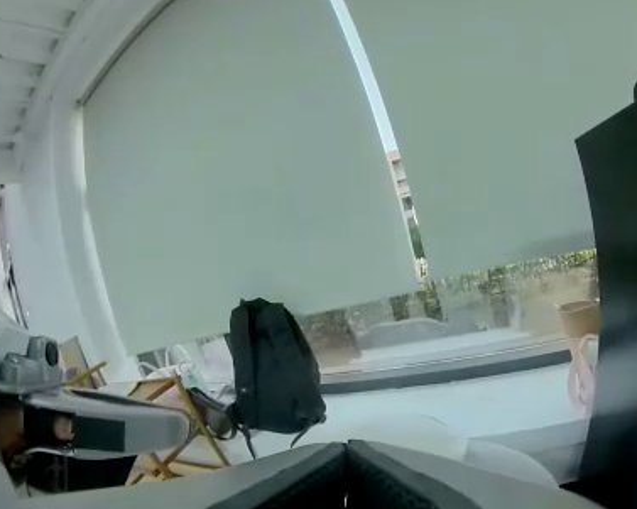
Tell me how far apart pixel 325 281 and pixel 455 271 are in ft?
1.40

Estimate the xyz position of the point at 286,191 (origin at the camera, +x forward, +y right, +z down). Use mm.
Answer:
(897, -111, -216)

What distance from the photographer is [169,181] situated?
3.601ft

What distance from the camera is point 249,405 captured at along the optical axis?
81.1cm

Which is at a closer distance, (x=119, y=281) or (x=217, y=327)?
(x=217, y=327)

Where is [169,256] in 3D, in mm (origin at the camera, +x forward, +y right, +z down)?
(1130, -688, -14)

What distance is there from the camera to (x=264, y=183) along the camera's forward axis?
0.92 meters

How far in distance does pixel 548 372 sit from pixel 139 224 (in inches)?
73.58

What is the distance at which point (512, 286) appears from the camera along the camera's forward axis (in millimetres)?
887

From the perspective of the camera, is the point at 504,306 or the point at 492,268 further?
the point at 504,306

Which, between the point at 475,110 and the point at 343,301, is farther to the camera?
the point at 343,301

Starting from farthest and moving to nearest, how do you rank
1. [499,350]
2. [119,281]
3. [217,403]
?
[119,281] → [217,403] → [499,350]

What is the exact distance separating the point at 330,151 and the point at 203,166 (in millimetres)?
533

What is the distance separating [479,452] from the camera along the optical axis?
0.38 m

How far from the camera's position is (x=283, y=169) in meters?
0.89

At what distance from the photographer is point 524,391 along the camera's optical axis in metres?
0.56

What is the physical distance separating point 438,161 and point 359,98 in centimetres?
32.6

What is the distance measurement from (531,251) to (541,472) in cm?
57.8

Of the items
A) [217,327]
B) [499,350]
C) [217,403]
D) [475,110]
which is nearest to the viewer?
[475,110]

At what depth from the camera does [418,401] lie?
2.338ft

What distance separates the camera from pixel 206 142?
1007 millimetres

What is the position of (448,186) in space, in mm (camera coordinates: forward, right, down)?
(677, 361, -205)

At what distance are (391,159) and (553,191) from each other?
485mm
